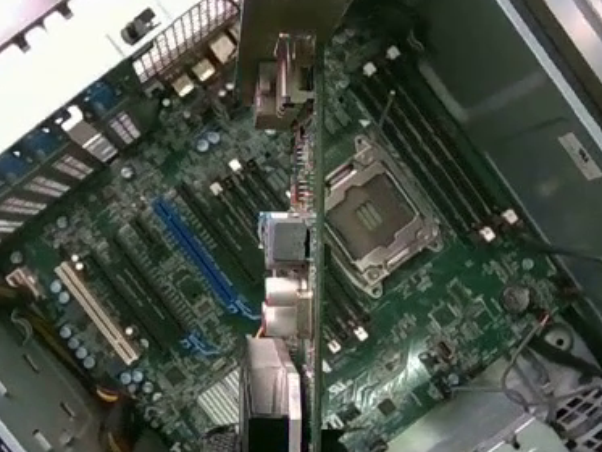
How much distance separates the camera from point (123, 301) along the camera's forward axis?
436 mm

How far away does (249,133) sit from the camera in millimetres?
458

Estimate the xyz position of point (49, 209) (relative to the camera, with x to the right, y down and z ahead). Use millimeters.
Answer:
(-179, -12, 439)

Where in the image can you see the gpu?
(291,360)

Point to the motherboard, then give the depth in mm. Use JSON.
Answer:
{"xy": [158, 312], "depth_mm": 446}

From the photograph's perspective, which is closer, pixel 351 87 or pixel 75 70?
pixel 75 70

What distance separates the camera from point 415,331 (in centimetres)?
47.0

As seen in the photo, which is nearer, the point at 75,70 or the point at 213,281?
the point at 75,70

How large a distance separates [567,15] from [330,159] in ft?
0.72

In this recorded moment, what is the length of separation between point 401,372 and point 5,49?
376mm

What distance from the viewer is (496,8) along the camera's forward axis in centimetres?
33.7

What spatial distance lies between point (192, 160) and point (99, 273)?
10.4 centimetres

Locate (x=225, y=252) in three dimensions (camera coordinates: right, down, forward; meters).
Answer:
(-0.054, 0.019, 0.449)

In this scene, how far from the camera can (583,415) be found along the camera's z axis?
461mm

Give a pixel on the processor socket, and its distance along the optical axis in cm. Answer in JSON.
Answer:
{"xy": [376, 215], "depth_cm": 46.7}

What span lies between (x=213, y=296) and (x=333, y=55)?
0.19 metres

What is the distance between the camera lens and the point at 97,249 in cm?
44.3

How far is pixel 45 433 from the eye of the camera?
33.3 cm

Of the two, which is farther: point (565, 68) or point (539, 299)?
point (539, 299)

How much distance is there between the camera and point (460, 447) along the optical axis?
483 millimetres
